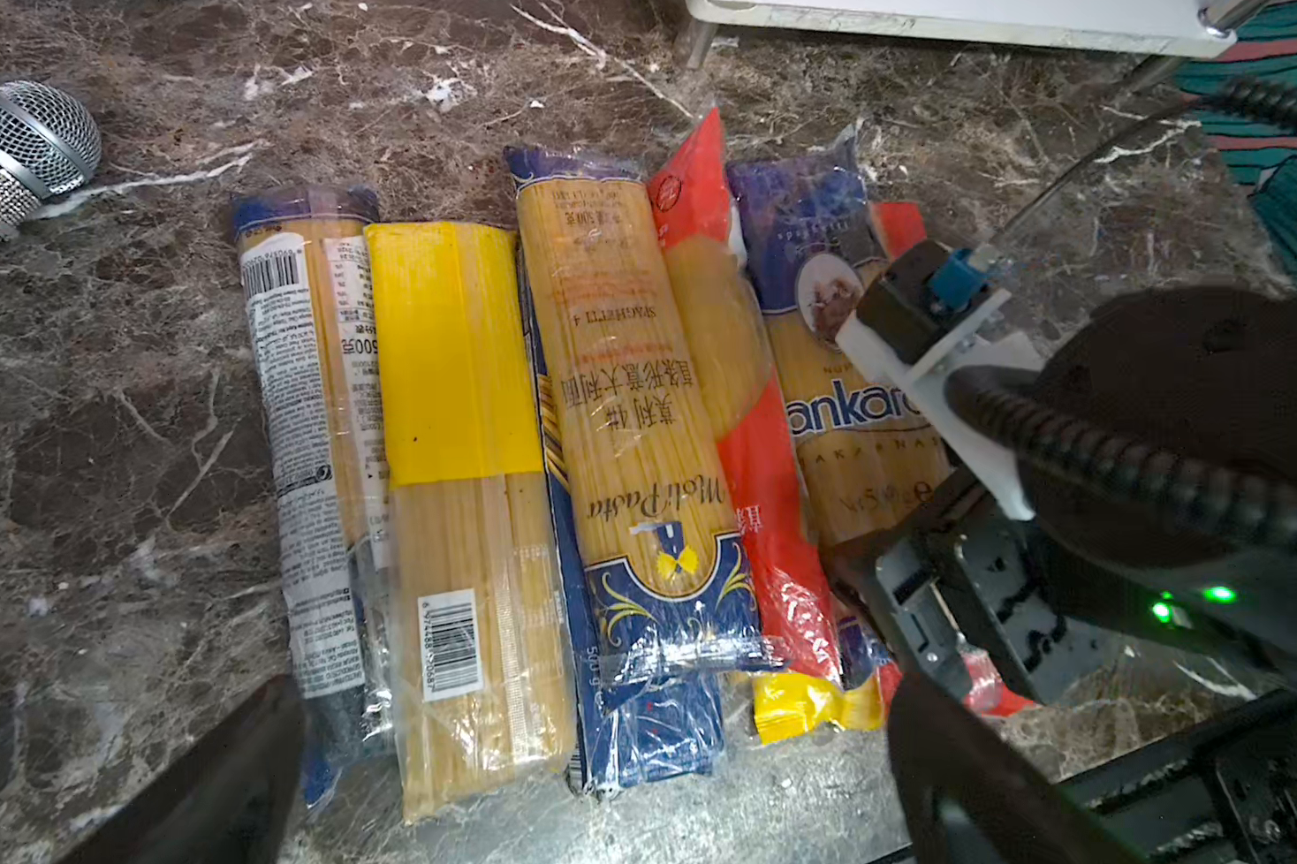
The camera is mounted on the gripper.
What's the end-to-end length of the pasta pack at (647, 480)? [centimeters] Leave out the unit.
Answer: 25.1
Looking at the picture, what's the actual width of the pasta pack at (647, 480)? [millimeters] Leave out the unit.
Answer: 75
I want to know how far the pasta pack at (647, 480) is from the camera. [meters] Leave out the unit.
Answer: 0.277
